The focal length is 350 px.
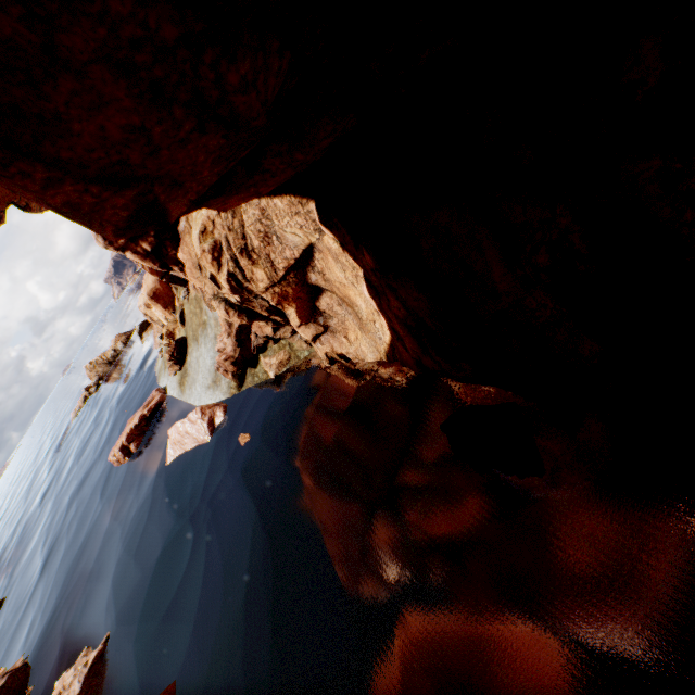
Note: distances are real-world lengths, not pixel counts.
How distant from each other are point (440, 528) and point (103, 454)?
26149mm

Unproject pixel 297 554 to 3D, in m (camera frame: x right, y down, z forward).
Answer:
(-0.93, 3.80, 6.38)

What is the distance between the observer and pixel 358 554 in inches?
214

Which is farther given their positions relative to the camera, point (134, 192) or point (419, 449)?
point (419, 449)

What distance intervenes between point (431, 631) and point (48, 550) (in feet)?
92.6

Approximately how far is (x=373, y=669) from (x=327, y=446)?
11.5ft

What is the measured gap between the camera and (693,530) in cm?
309

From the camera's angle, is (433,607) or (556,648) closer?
(556,648)

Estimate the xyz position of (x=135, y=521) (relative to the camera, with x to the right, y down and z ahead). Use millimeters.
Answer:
(-8023, 6587, 13133)

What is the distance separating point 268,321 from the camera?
28.5ft

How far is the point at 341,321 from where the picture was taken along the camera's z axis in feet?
24.5

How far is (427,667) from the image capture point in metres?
4.04

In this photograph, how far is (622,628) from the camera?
10.2ft

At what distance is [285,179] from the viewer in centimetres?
480

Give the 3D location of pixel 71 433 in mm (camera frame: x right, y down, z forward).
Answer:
(-35416, 11063, 44531)

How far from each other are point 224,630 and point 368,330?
6.57m

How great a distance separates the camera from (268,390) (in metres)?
10.3

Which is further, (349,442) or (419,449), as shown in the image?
(349,442)

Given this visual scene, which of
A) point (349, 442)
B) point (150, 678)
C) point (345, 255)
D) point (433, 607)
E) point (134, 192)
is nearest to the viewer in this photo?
point (134, 192)

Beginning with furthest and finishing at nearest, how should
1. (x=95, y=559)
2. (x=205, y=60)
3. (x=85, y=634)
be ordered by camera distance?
1. (x=95, y=559)
2. (x=85, y=634)
3. (x=205, y=60)

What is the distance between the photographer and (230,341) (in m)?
10.9

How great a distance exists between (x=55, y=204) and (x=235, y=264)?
4216 mm

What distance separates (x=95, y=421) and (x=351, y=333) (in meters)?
36.7
